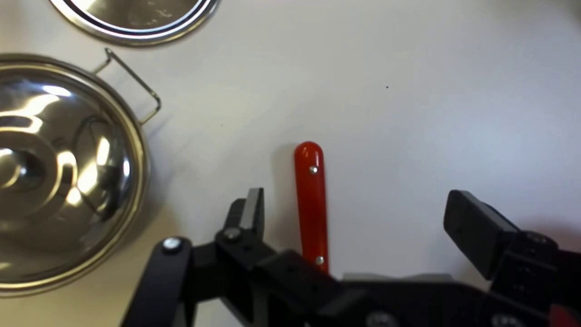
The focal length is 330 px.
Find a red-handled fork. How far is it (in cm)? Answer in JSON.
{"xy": [311, 200], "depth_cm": 19.6}
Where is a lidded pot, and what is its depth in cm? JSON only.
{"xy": [68, 177], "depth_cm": 14.9}
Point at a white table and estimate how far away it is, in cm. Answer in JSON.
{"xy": [386, 136], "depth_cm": 21.7}
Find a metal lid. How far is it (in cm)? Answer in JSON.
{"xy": [136, 22], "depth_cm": 19.4}
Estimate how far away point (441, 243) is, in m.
0.219
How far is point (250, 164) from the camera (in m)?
0.201
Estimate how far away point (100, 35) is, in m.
0.190
